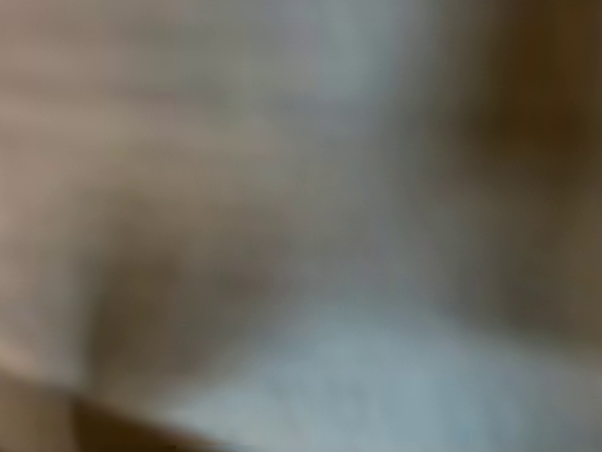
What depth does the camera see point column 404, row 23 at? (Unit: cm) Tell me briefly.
Point column 404, row 23 sits 7.7 cm from the camera.
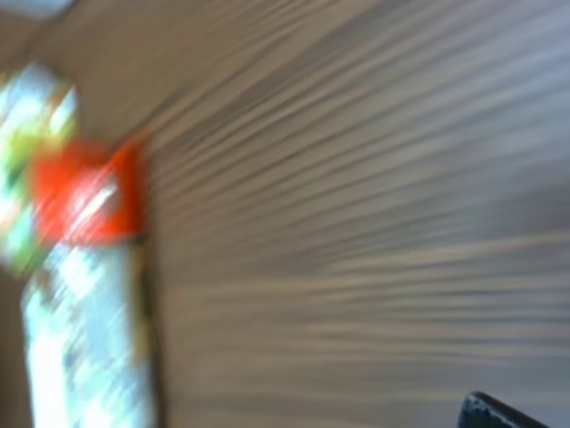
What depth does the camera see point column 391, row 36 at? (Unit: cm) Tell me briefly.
Point column 391, row 36 sits 24.7 cm from the camera.
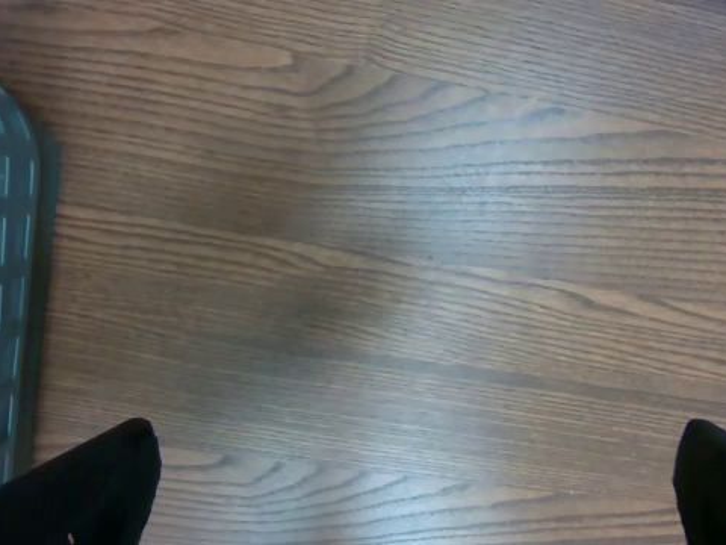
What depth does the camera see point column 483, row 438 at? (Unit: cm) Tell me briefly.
Point column 483, row 438 sits 36.4 cm from the camera.
